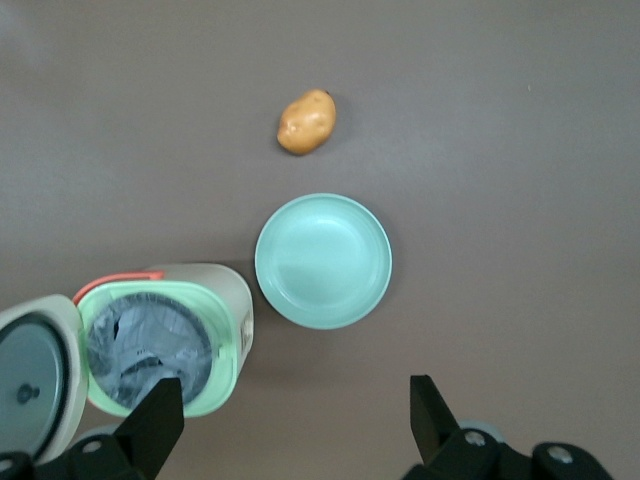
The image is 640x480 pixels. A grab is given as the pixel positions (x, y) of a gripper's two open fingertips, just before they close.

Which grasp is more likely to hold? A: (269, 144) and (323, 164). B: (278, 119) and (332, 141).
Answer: B

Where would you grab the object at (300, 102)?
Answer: [[288, 101], [328, 147]]

